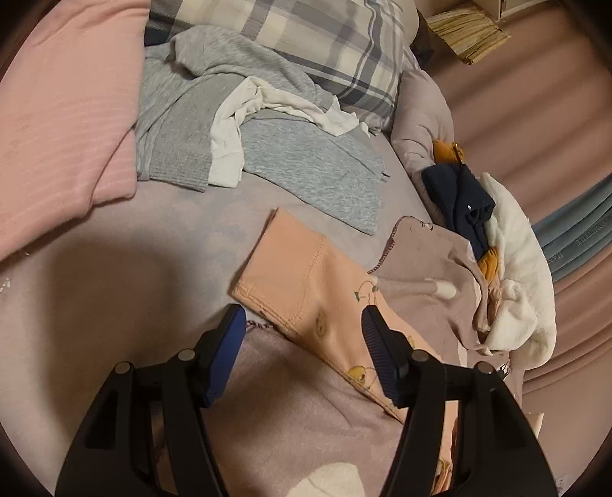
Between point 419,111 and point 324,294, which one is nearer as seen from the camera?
point 324,294

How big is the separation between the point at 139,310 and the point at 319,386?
0.324 feet

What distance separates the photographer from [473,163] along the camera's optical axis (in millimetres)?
944

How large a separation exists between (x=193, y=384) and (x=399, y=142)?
1.922ft

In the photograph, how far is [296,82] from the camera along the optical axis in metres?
0.193

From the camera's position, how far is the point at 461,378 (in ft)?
0.200

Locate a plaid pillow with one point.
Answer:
[306, 41]

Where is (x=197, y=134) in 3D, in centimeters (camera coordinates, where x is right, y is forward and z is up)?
(-6.7, 11.9, 7.0)

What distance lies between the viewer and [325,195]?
200 millimetres

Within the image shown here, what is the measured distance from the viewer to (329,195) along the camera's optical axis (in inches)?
8.02

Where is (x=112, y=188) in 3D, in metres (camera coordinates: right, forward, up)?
(-0.086, 0.075, 0.027)

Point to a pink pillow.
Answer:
[57, 114]

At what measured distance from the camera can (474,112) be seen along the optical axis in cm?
82.9

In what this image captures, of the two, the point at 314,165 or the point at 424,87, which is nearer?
the point at 314,165

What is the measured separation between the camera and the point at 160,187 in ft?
0.341

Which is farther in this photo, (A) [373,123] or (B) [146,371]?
(A) [373,123]

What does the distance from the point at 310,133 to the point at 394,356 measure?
211 millimetres

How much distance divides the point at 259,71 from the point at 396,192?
291 millimetres

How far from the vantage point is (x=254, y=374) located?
9.6 centimetres
